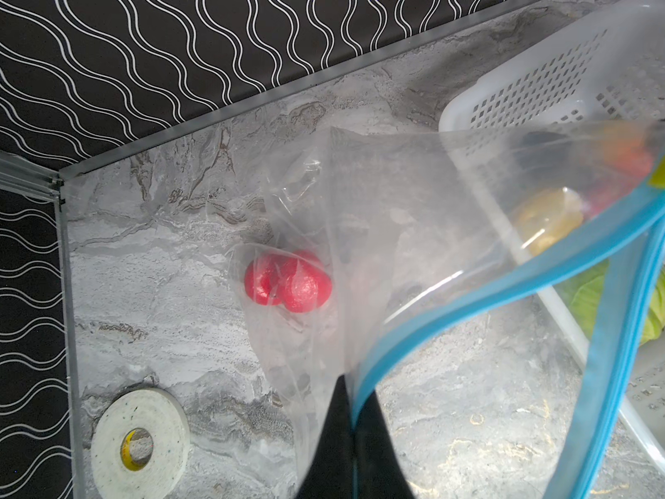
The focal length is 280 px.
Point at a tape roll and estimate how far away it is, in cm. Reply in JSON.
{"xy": [147, 409], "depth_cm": 33.8}
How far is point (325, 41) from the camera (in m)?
0.410
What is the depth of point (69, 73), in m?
0.340
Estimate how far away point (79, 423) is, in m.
0.362
